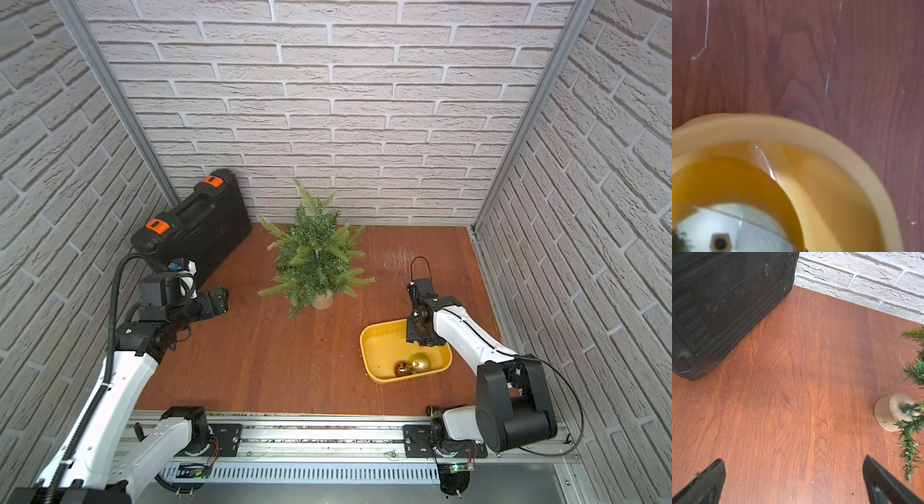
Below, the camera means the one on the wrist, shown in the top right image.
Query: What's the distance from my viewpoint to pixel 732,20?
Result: 10.7cm
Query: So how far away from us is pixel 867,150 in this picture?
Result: 15.4cm
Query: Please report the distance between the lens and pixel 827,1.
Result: 12.4cm
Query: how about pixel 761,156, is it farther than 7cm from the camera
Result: Yes
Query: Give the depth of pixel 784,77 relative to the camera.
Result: 12.4cm
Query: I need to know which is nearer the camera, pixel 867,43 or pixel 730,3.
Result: Pixel 730,3
